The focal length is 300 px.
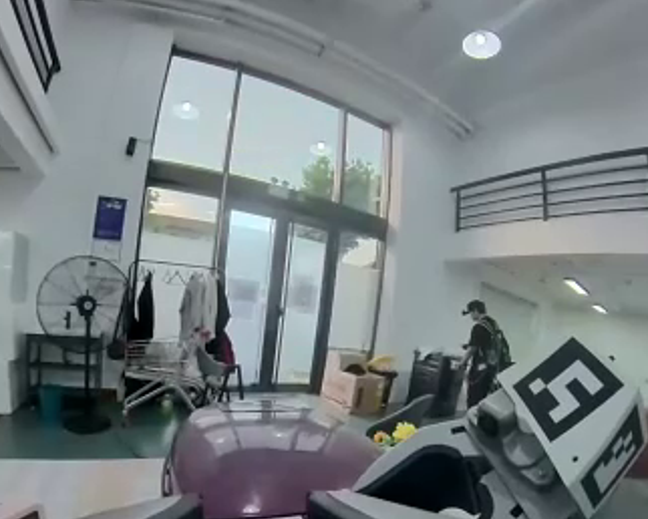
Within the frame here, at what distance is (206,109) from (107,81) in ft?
4.04

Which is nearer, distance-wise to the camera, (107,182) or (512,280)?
(107,182)

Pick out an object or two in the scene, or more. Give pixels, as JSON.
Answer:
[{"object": "cooker", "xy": [242, 447]}]

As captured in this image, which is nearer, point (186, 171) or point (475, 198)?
point (186, 171)

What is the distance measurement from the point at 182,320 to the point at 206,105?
9.057 feet

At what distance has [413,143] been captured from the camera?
5306 mm

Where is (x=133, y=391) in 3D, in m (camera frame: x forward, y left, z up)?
(2.401, 1.861, -1.237)

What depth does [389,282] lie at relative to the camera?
481.4cm

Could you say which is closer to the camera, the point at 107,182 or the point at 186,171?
the point at 107,182

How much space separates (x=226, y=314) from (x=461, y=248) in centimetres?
413.3

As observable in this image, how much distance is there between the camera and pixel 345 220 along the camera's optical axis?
15.203ft

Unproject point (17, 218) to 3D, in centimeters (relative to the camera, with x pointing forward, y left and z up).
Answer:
(214.0, 291.1, 63.8)

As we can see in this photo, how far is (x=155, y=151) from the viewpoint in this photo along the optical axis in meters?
3.25

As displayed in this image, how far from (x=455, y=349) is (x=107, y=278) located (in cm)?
563.2

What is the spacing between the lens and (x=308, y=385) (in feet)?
13.39

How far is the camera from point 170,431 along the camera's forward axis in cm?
201.1

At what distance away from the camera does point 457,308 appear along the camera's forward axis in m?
5.55

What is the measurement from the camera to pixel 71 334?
7.188 feet
